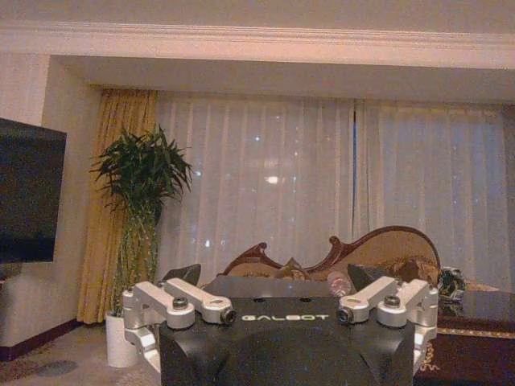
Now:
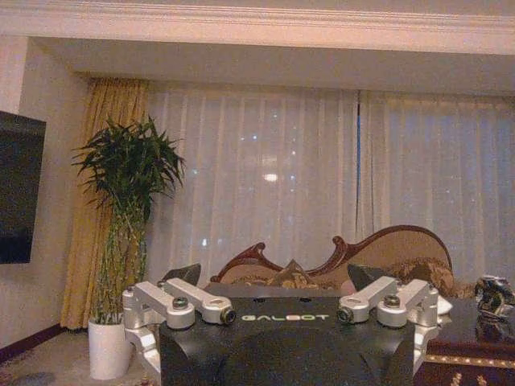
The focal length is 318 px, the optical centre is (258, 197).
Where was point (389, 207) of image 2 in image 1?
[384, 209]
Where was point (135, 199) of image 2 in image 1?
[147, 202]
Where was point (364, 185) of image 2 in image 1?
[360, 188]
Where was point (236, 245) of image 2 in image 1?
[240, 245]
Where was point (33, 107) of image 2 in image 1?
[53, 119]
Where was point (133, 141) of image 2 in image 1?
[146, 150]
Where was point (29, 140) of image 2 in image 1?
[51, 150]
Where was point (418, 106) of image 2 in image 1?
[411, 113]
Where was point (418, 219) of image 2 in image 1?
[410, 219]
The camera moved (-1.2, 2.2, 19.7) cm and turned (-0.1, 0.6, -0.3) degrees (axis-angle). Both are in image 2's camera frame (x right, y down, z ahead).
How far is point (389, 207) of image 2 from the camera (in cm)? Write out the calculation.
In image 1: (384, 209)
Lens distortion: small
Corrected for the turn = (384, 209) rotated by (0.1, -0.6, 0.3) degrees = (380, 209)
Parallax in x = 380 − 389 = -9 px, too small to triangulate
Estimated depth ≈ 298.6 cm
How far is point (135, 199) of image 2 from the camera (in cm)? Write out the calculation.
In image 1: (147, 202)
Lens distortion: small
Corrected for the turn = (147, 202) rotated by (0.1, -0.6, 0.3) degrees = (143, 201)
Parallax in x = 143 − 135 = 8 px, too small to triangulate
Estimated depth ≈ 226.2 cm
